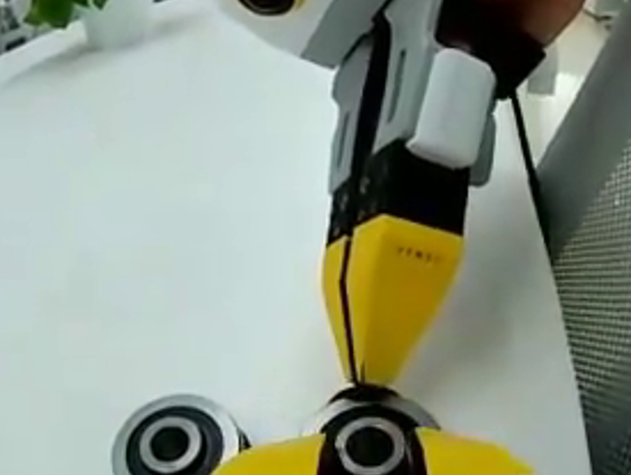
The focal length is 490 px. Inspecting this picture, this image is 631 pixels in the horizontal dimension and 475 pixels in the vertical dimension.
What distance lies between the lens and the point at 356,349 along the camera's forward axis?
0.13 metres

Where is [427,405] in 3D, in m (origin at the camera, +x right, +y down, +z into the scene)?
(0.036, 0.057, 0.154)

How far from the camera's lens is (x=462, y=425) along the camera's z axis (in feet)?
0.47

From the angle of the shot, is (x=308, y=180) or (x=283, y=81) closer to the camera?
(x=308, y=180)

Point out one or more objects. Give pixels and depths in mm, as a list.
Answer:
- held wheel (370, 448): 125 mm

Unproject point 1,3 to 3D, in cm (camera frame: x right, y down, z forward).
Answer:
(-178.3, -122.0, 202.2)

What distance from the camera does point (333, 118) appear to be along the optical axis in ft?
1.18

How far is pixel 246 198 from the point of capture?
0.28 meters

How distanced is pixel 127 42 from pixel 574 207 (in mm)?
785

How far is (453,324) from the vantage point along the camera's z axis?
182mm

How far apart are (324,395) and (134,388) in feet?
0.24

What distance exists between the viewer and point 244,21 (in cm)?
17.3

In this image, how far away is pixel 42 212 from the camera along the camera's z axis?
0.30m

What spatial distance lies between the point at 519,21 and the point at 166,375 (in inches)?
7.95

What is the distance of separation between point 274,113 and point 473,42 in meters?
0.25

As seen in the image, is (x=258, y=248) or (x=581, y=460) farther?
(x=258, y=248)

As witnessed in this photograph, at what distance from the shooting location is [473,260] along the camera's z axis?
0.691ft

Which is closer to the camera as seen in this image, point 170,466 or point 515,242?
point 170,466
